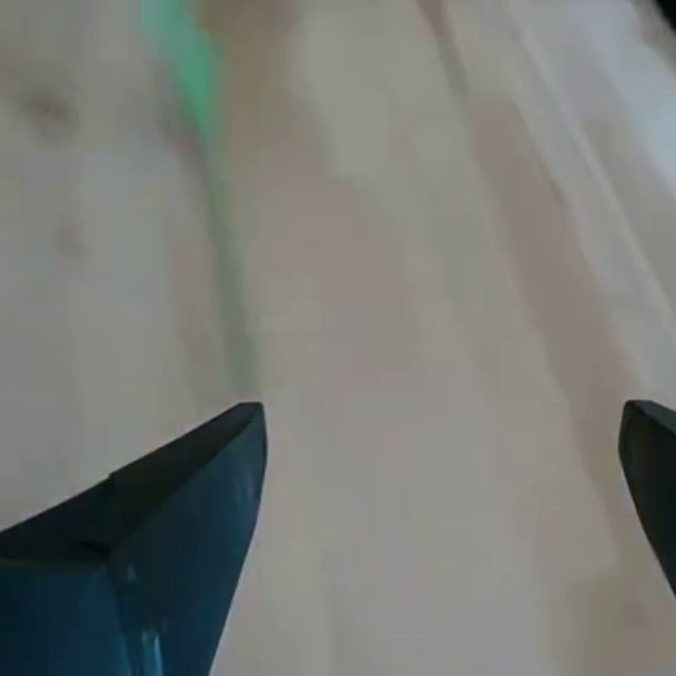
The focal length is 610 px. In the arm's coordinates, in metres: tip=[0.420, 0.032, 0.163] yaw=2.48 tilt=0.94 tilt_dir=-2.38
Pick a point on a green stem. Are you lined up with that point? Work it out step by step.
Green stem: pixel (216, 181)
Where the gripper would land if it went straight down: (328, 595)
Error right in the image ≈ -0.073 m
Error up in the image ≈ 0.208 m
Image right, in the arm's axes = (cos(yaw), sin(yaw)) = (cos(2.48), sin(2.48)) = (-0.789, 0.614)
Image up, in the arm's axes = (-sin(yaw), cos(yaw)) = (-0.614, -0.789)
Move = error right * image right + error up * image up = -0.073 * (-0.789, 0.614) + 0.208 * (-0.614, -0.789) = (-0.070, -0.209) m
Goal = tip + move = (0.420, 0.032) + (-0.070, -0.209) = (0.350, -0.177) m
Distance to move = sqrt((-0.070)^2 + (-0.209)^2) = 0.220 m
Lined up (within 0.02 m)? 0.220 >= 0.02, so no
